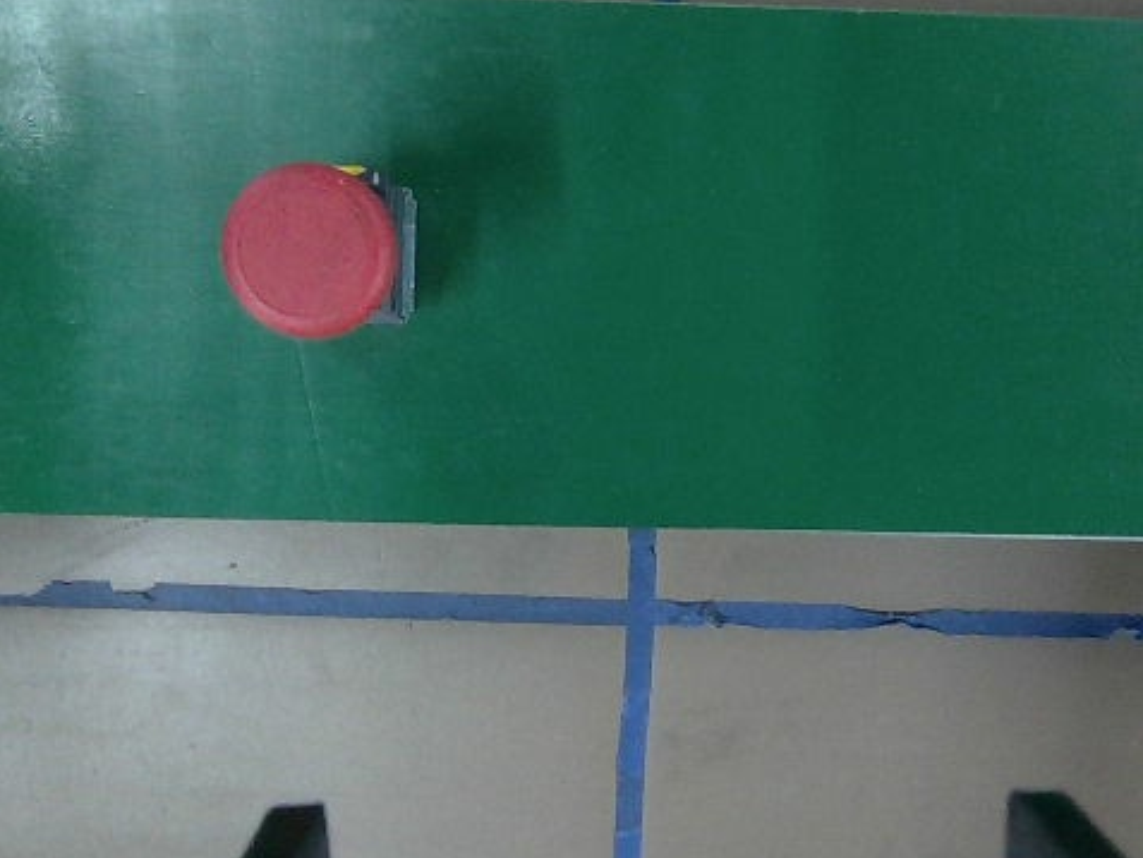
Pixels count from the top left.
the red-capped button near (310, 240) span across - 4.0 cm
